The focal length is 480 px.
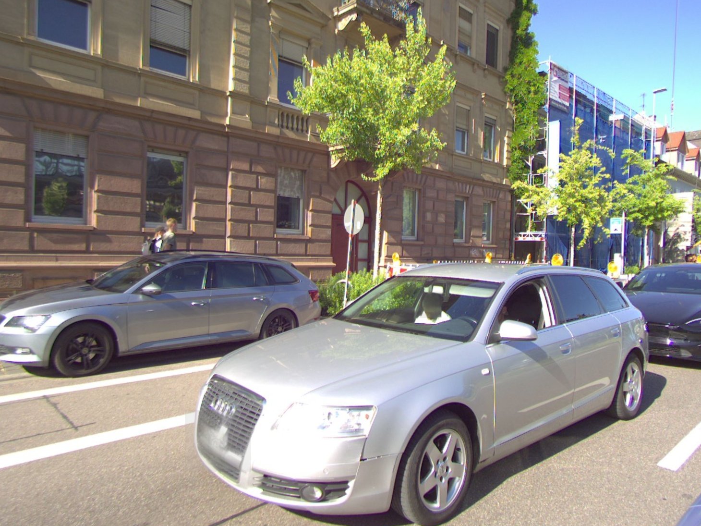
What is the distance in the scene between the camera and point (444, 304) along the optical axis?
4.59 metres

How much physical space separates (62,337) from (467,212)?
17.2m

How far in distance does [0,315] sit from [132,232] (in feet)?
18.3

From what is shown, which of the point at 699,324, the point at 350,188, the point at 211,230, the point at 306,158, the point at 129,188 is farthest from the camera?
the point at 350,188

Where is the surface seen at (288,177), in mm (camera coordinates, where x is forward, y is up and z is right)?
(14028, 2452, -1823)

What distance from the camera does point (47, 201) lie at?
9.99 meters

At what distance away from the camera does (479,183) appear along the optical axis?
20492 mm

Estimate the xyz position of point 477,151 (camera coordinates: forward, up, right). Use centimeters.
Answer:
(2044, 459, 542)

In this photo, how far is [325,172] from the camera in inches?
574

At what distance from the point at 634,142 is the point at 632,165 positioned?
4.22 ft

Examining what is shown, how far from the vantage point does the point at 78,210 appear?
1040 cm

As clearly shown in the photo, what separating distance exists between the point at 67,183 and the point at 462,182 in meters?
14.3

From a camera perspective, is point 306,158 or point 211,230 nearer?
point 211,230

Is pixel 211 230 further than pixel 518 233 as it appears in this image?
No

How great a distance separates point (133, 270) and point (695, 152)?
5495 cm

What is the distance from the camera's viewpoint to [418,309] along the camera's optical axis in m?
5.01

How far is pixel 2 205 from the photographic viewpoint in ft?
30.4

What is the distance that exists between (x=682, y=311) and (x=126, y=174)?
10.9 metres

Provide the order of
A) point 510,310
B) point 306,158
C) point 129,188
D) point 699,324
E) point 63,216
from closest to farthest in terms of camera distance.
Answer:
1. point 510,310
2. point 699,324
3. point 63,216
4. point 129,188
5. point 306,158

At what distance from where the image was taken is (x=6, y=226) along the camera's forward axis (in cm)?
934

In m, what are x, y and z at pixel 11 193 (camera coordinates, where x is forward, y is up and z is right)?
(9.34, 1.34, -6.77)

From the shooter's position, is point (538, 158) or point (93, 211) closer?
point (93, 211)

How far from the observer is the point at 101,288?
6240 mm
